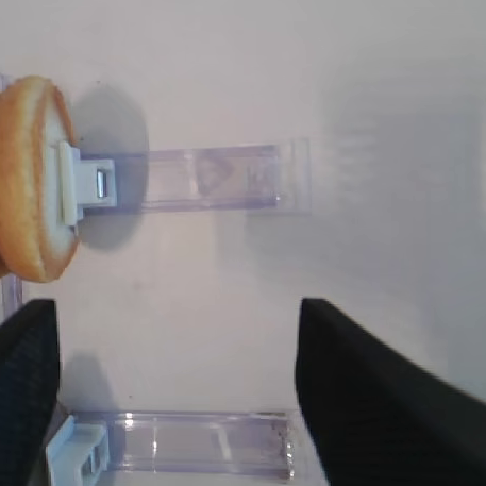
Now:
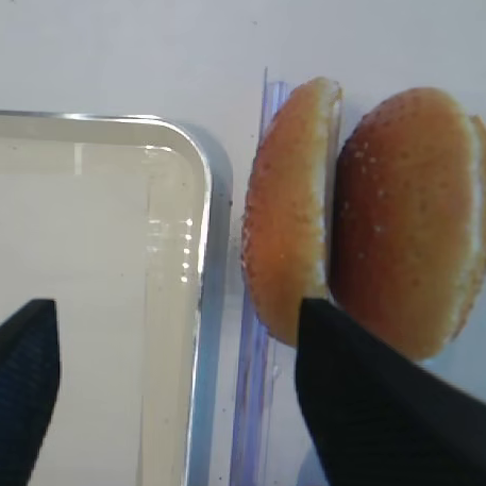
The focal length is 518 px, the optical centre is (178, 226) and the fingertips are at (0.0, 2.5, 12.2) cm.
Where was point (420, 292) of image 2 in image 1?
[3, 231]
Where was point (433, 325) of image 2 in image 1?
[21, 254]
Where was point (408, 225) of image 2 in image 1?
out of view
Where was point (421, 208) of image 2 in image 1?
out of view
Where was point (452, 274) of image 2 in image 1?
[17, 215]
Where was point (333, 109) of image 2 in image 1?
out of view
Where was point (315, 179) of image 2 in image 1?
out of view
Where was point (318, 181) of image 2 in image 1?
out of view
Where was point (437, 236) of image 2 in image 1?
[2, 189]
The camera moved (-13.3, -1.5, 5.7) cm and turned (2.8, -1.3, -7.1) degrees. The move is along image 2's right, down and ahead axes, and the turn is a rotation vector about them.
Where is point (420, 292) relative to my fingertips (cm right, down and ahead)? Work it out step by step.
Match in image 1: (3, 231)
Lens distortion: small
With the camera's turn undone = (3, 231) rotated by (-2.8, 1.3, 7.1) degrees = (15, 235)
Shift in x = 15 − 420 = -405 px
Pixels from centre = 15 − 178 = -163 px
Depth = (focal length × move right − pixels from centre × move ahead) / shift = (518 × (-13.3) − (-163) × 5.7) / (-405) = (-6889.4 − (-929.1)) / (-405) = -5960.3 / (-405) = 14.7 cm
Right of the camera = (x − centre x) × depth / focal length = (420 − 178) × 14.7 / 518 = 6.9 cm
Down from the camera = (y − centre y) × depth / focal length = (292 − 226) × 14.7 / 518 = 1.9 cm
Offset = (right, down, depth) − fingertips = (6.9, 1.9, 14.7) − (0.0, 2.5, 12.2) = (6.9, -0.6, 2.5) cm
Is that point where the fingertips would close? no
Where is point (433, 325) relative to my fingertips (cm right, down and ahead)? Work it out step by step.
Match in image 1: (21, 254)
Lens distortion: small
With the camera's turn undone = (21, 254) rotated by (-2.8, 1.3, 7.1) degrees = (29, 260)
Shift in x = 29 − 433 = -404 px
Pixels from centre = 29 − 178 = -149 px
Depth = (focal length × move right − pixels from centre × move ahead) / shift = (518 × (-13.3) − (-149) × 5.7) / (-404) = (-6889.4 − (-849.3)) / (-404) = -6040.1 / (-404) = 15.0 cm
Right of the camera = (x − centre x) × depth / focal length = (433 − 178) × 15.0 / 518 = 7.4 cm
Down from the camera = (y − centre y) × depth / focal length = (325 − 226) × 15.0 / 518 = 2.9 cm
Offset = (right, down, depth) − fingertips = (7.4, 2.9, 15.0) − (0.0, 2.5, 12.2) = (7.4, 0.4, 2.8) cm
Is that point where the fingertips would close? no
